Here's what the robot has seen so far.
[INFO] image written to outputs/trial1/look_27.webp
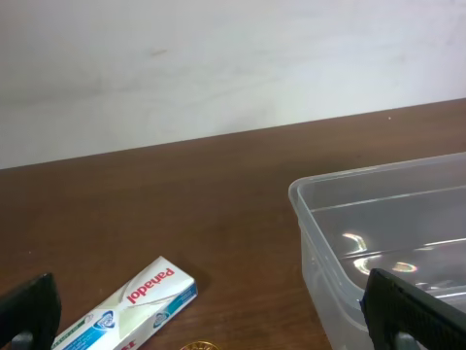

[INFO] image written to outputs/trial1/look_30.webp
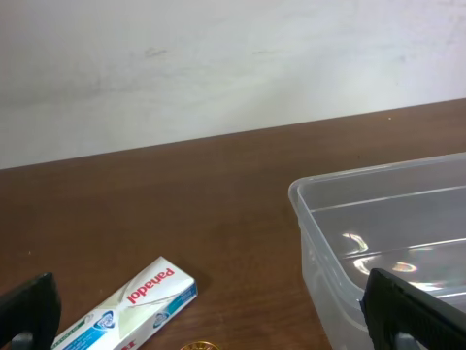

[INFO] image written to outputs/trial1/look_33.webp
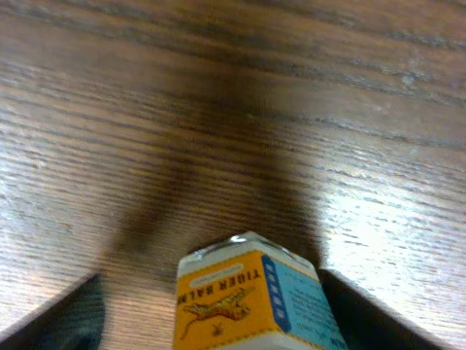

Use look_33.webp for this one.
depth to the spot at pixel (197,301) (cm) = 7.4
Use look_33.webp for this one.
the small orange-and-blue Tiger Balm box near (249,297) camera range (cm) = 6.9
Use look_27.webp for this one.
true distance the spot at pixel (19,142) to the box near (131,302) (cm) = 47.6
